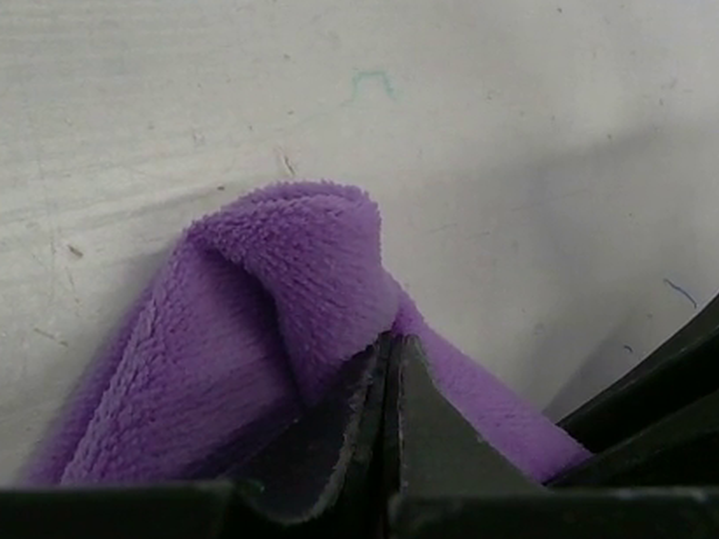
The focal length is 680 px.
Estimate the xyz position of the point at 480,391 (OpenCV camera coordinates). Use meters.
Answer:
(0.028, 0.028, 0.156)

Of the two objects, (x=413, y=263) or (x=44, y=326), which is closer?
(x=44, y=326)

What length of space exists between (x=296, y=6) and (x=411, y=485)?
13.0 cm

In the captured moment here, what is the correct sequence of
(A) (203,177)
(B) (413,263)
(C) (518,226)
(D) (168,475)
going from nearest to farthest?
1. (D) (168,475)
2. (A) (203,177)
3. (B) (413,263)
4. (C) (518,226)

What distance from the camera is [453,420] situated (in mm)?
96

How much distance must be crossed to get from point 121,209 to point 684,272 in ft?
0.688

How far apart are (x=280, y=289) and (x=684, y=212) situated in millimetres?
202

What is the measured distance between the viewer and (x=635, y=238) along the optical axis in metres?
0.238

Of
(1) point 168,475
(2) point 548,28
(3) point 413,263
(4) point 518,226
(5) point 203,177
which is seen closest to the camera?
(1) point 168,475

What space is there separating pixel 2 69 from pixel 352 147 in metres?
0.076

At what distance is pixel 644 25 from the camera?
0.268 metres

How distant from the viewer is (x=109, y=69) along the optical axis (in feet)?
0.455

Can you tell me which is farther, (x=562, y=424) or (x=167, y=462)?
(x=562, y=424)

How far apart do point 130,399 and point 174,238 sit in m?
0.037

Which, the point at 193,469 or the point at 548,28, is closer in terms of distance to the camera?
the point at 193,469

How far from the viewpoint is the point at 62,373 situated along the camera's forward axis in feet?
0.415

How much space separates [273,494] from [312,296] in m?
0.054

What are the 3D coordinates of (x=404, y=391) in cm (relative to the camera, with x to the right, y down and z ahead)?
(0.7, 1.9, 10.9)

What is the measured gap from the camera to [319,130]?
0.543ft

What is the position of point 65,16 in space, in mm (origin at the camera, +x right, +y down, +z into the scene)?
(-57, -49, 136)

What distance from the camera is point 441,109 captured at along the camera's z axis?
191 mm

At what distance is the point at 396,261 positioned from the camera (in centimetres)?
17.3

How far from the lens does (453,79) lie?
0.643 feet
